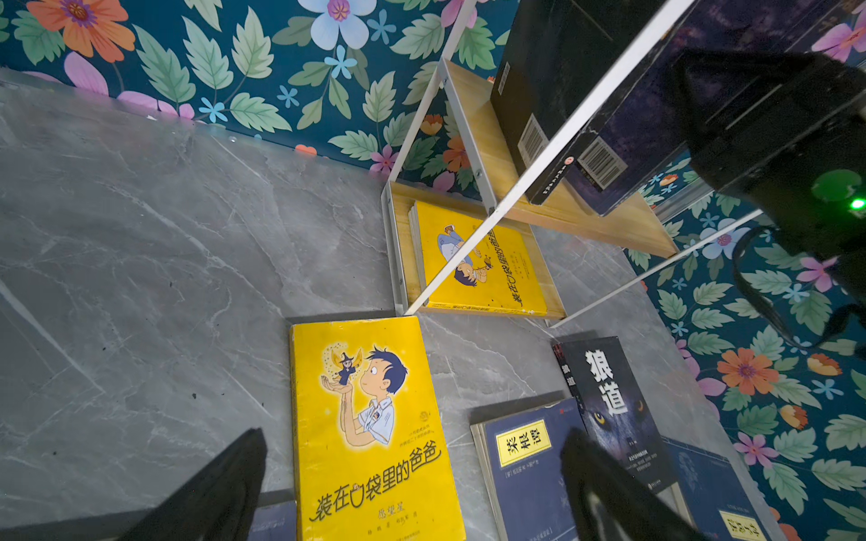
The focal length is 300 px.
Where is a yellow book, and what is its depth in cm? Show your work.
Position in the image: (374, 479)
Endpoints: (294, 436), (441, 428)
Span in the image = √((441 - 294)² + (436 - 428)²) = 147 px
True span ≈ 14.6 cm
Distance from the camera = focal length × true span / span in the image = 300 × 14.6 / 147 = 29.8 cm
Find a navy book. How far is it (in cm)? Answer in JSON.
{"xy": [521, 440], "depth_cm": 36.2}
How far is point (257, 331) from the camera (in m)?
0.309
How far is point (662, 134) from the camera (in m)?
0.227
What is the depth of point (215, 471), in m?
0.075
